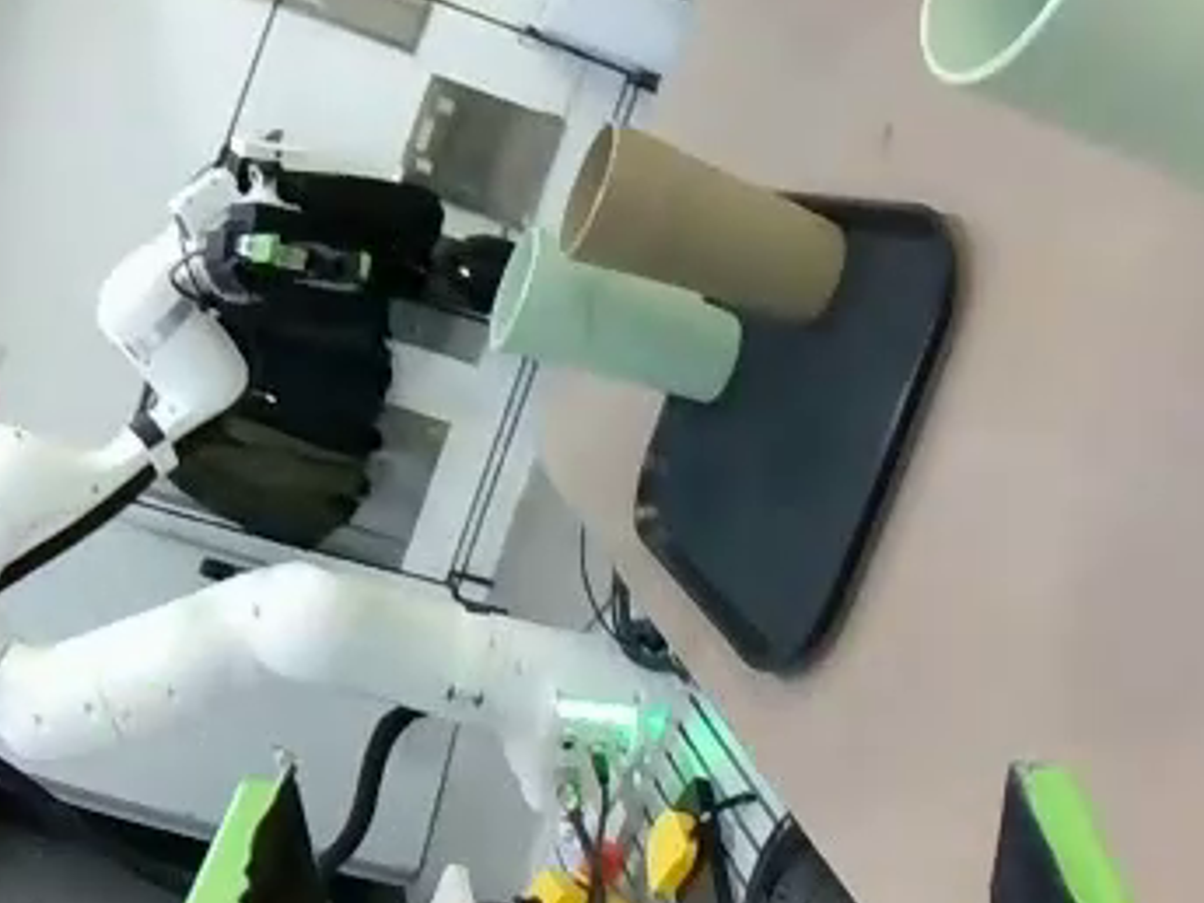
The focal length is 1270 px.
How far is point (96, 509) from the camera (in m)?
1.201
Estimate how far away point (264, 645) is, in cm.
105.8
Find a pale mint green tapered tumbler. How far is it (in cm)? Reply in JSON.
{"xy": [1093, 5], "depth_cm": 29.4}
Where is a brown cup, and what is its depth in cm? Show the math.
Position in the image: (659, 215)
Edges: (575, 185), (840, 265)
Span in the image = sqrt((840 - 575)^2 + (265 - 185)^2) = 277 px
Real span ≈ 16.6 cm
Depth = focal length * real span / span in the image = 1270 * 16.6 / 277 = 76.1 cm
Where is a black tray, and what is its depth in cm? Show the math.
Position in the image: (768, 481)
Edges: (711, 616), (876, 203)
Span in the image = sqrt((876 - 711)^2 + (616 - 203)^2) = 445 px
Real span ≈ 26.5 cm
Depth = focal length * real span / span in the image = 1270 * 26.5 / 445 = 75.6 cm
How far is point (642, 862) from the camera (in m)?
1.105
